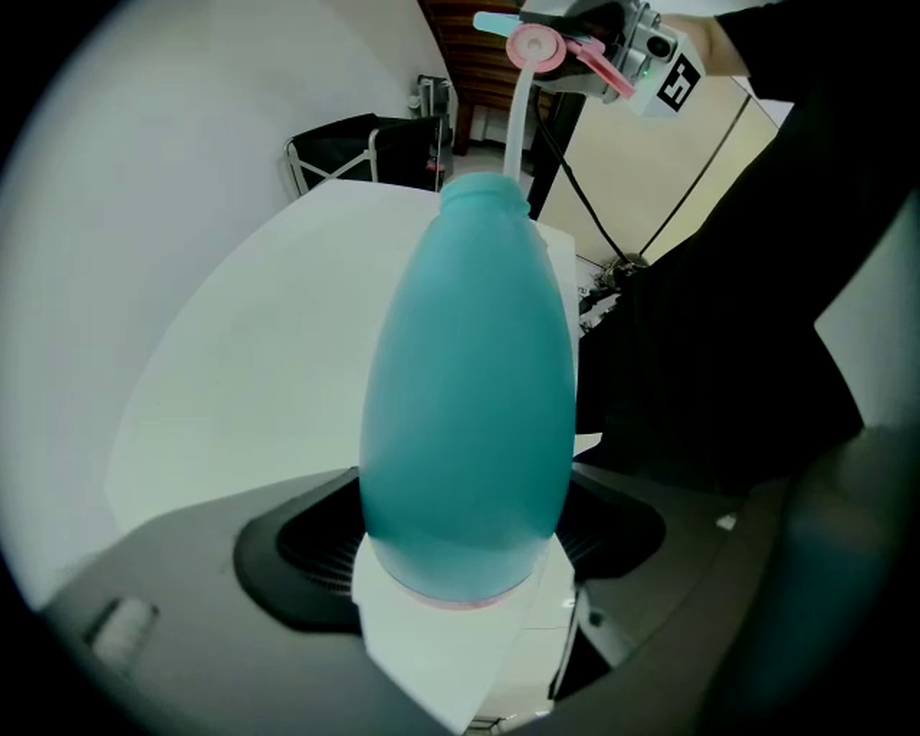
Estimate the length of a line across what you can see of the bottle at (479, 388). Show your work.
Real span ~ 7.3 cm
Endpoints: (370, 378), (574, 397)
Apparent span = sqrt((574 - 370)**2 + (397 - 378)**2) = 205 px
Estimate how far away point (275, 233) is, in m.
0.296
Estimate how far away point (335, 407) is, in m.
0.189
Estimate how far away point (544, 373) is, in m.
0.070
